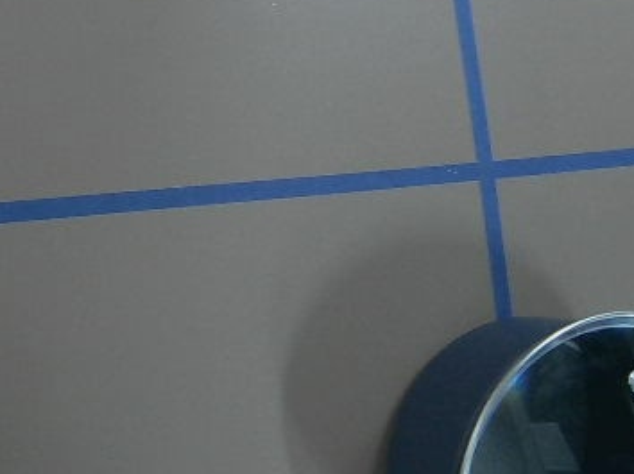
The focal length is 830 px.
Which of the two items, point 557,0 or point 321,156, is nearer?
point 321,156

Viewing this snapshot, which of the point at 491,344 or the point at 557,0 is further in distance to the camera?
the point at 557,0

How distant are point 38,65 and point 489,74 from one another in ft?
0.81

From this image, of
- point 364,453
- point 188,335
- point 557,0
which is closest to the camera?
point 188,335

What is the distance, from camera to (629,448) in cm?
44.9

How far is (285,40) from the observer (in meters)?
0.43

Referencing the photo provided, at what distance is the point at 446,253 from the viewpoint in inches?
18.13

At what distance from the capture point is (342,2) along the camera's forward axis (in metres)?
0.45

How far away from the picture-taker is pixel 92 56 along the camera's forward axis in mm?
402

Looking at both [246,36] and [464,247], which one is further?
[464,247]

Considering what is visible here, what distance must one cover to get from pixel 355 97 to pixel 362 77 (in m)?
0.01

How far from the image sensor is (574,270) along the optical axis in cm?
48.6

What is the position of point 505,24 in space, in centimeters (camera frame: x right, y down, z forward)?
(10.8, -12.2, 47.6)

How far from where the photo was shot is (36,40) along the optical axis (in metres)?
0.39

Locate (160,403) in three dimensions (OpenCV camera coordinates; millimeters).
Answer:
(-77, 81, 409)

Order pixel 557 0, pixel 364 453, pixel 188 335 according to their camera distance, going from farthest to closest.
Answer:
pixel 557 0 > pixel 364 453 > pixel 188 335

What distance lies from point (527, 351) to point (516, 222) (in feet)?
0.39

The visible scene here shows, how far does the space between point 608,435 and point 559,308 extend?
7.2 centimetres

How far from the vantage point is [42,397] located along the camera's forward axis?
0.39 m

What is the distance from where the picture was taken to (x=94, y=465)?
39.8 cm

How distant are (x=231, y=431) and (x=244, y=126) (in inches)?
6.08

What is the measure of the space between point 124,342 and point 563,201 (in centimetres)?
25.8

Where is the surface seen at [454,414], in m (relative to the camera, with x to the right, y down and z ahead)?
(0.061, 0.079, 0.385)
